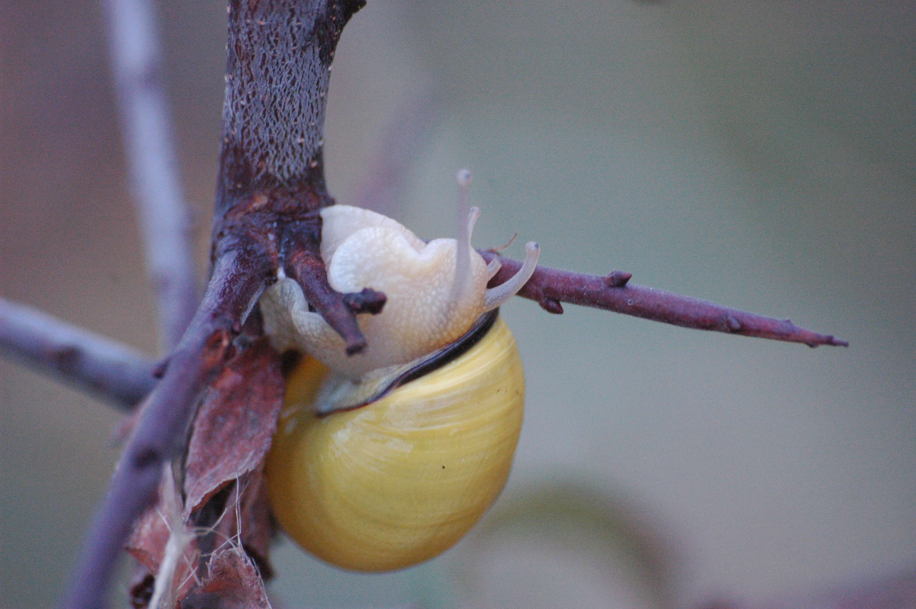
**Question:** How much jaw opening does the glossy shell at pixel [399, 460] require (millimeters)? Tell me briefly.
**Answer:** About 24 millimeters across.

**Question:** Give me the direct distance from the small side branch at pixel [650, 302] to the glossy shell at pixel [399, 460]. (Unit: millimeters) Tell me briefly.
**Answer:** roughly 25 millimeters

